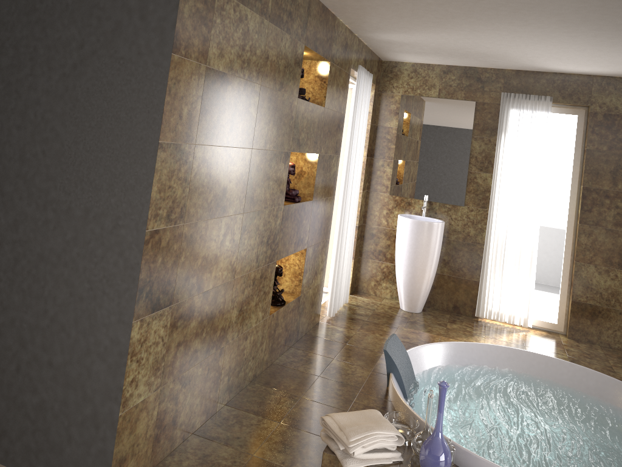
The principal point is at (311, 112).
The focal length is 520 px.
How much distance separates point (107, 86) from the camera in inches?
87.1

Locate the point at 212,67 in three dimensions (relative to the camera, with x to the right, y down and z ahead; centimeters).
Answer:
(-46, -21, 243)

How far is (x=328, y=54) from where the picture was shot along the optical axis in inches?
157

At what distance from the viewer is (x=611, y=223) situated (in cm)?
488

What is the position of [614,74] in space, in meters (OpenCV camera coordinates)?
(2.84, -0.36, 4.91)

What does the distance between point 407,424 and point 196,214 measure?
1.53 metres

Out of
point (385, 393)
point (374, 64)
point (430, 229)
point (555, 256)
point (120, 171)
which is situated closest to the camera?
point (120, 171)

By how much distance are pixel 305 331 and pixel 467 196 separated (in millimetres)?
2193

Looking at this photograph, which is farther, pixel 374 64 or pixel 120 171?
pixel 374 64

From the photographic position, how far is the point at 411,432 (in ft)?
8.29

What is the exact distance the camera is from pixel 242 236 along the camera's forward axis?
114 inches

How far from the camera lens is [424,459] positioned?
89.1 inches

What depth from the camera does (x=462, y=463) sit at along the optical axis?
239 cm

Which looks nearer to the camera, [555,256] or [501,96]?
[501,96]

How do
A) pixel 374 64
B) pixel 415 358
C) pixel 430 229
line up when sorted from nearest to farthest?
pixel 415 358
pixel 430 229
pixel 374 64

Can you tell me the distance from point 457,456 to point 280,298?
1575 mm

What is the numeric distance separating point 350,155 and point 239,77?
7.22 feet

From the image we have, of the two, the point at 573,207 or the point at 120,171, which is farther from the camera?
the point at 573,207

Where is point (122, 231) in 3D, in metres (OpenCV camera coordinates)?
(-0.76, 0.48, 2.12)

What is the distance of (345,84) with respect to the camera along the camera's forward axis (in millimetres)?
4506

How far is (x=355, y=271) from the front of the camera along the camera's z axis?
18.3ft

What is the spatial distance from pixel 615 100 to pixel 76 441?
16.4 feet

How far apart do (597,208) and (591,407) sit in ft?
6.90
